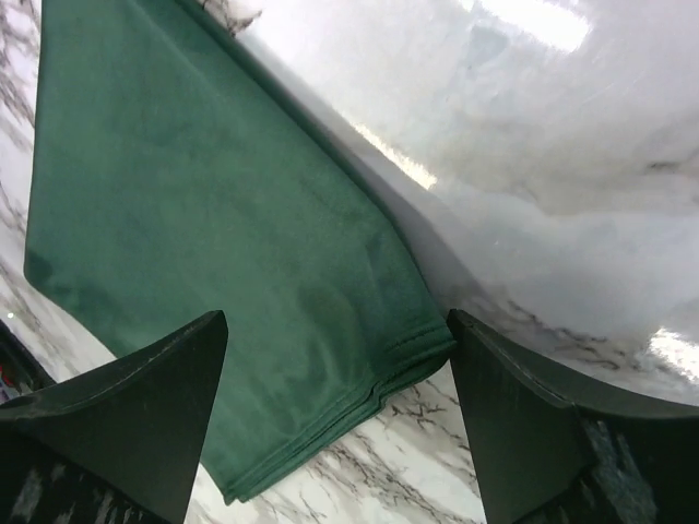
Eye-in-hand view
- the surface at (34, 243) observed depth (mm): 299
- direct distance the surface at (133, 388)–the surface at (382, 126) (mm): 104
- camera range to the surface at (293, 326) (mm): 197
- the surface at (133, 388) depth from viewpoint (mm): 88
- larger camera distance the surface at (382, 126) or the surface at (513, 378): surface at (382, 126)
